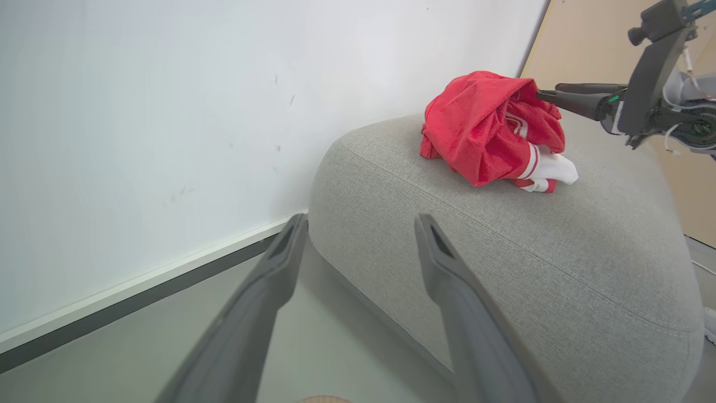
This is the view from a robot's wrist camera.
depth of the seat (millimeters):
305
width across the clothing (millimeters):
176
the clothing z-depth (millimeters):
314
